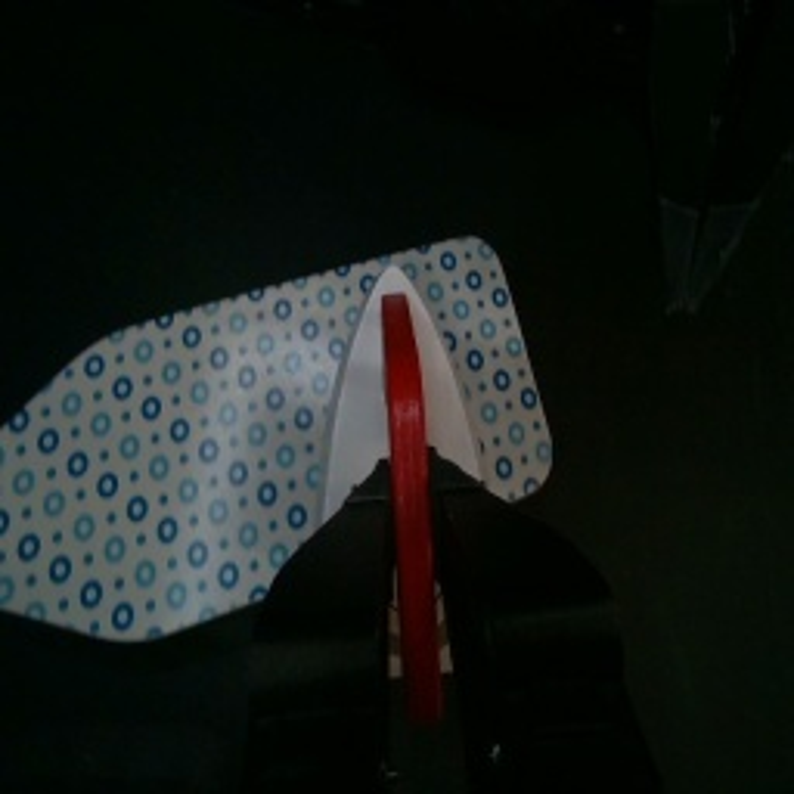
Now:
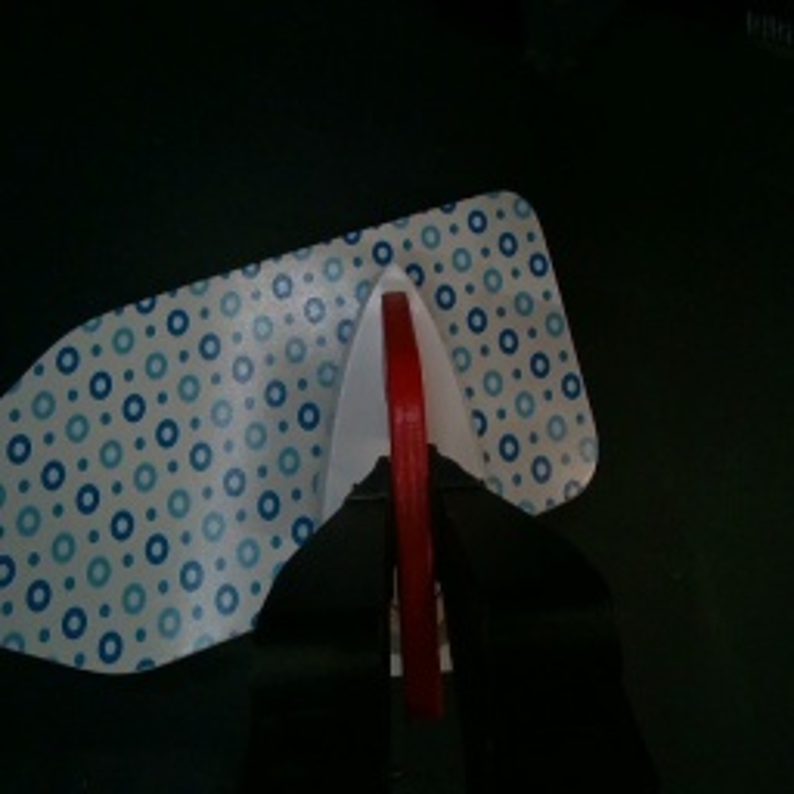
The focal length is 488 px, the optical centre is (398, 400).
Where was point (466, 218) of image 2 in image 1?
[439, 258]
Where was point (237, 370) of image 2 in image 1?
[242, 378]
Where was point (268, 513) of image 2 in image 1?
[266, 500]
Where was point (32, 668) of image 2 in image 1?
[48, 640]
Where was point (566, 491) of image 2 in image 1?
[525, 487]
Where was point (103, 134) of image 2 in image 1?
[131, 181]
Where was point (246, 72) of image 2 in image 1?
[254, 135]
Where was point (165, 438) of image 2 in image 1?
[178, 434]
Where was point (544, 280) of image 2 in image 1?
[504, 310]
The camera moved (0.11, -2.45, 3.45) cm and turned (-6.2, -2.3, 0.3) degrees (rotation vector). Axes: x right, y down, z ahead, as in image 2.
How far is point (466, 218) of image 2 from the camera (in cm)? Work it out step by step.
Match in image 1: (439, 258)
Lens distortion: small, but non-square pixels can throw off triangulation
Depth ≈ 23.2 cm
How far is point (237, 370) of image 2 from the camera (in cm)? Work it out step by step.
Match in image 1: (242, 378)
Lens distortion: small
With the camera's turn undone = (242, 378) rotated by (6.2, 2.3, -0.3) degrees = (262, 326)
Parallax in y = 326 - 370 = -44 px
Pixels from centre = 326 - 400 = -74 px
Depth = (focal length × move down - pixels from centre × move ahead) / parallax = (488 × (-2.45) - (-74) × 3.45) / (-44) = (-1195.6 - (-255.3)) / (-44) = -940.3 / (-44) = 21.4 cm
